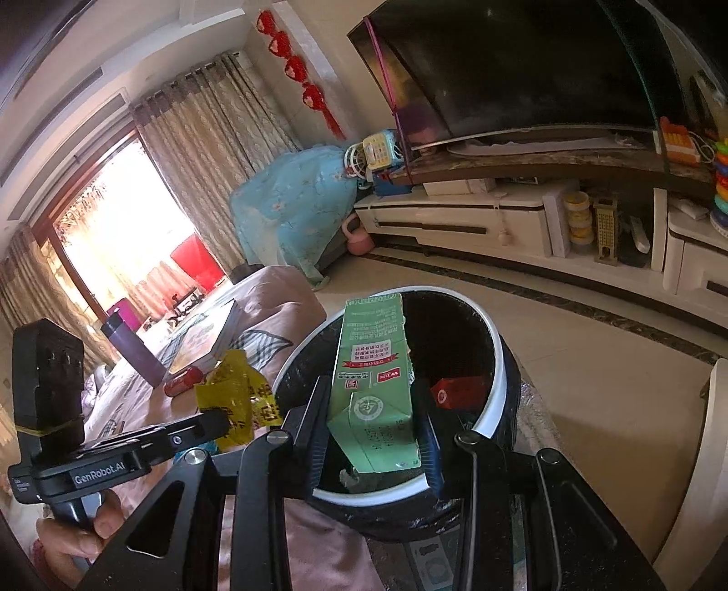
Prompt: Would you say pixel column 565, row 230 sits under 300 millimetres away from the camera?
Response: No.

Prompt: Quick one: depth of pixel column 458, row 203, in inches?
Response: Approximately 34.3 inches.

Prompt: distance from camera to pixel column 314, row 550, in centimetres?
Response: Approximately 12.5 centimetres.

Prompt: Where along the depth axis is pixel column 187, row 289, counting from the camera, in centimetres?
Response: Approximately 282.6 centimetres.

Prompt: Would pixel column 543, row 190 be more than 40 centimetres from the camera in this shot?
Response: Yes.

